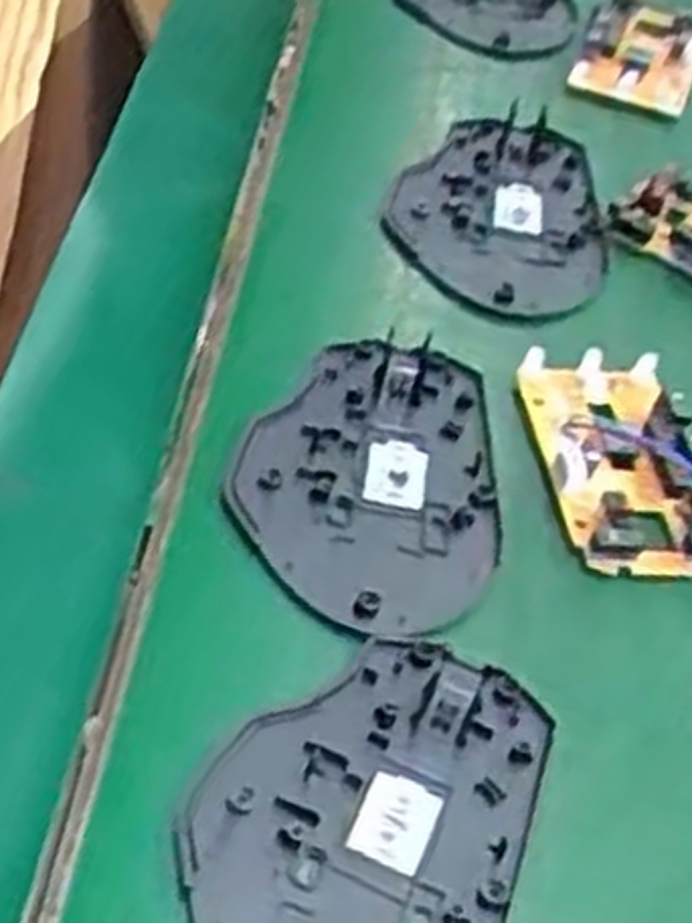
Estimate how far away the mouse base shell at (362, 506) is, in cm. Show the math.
Edges: (362, 339), (362, 636)
True size ≈ 8.3 cm
Apparent size = 636 − 339 = 297 px
Focal length ≈ 1470 px
Distance = focal length × true size ÷ apparent size = 1470 × 8.3 ÷ 297 = 41.1 cm
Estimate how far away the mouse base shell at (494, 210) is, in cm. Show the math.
Edges: (380, 219), (604, 219)
True size ≈ 7.8 cm
Apparent size = 604 − 380 = 224 px
Distance = focal length × true size ÷ apparent size = 1470 × 7.8 ÷ 224 = 51.2 cm
